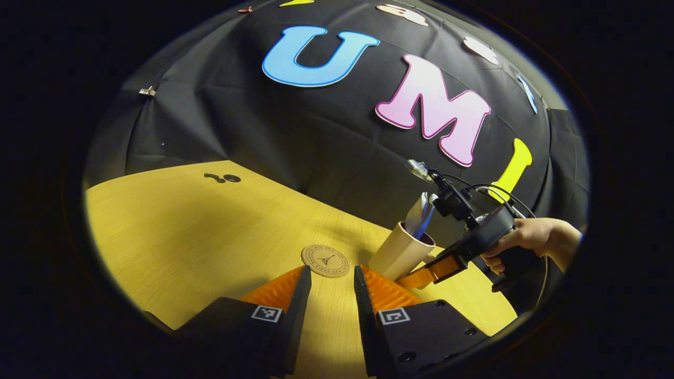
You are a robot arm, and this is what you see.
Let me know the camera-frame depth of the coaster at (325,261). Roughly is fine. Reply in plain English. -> The coaster at (325,261) sits about 26 centimeters away.
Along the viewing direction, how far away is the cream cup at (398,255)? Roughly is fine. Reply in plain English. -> Its depth is about 24 centimeters.
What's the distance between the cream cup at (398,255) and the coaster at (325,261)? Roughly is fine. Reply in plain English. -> Straight line: 12 centimeters.
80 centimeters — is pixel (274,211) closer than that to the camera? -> Yes.
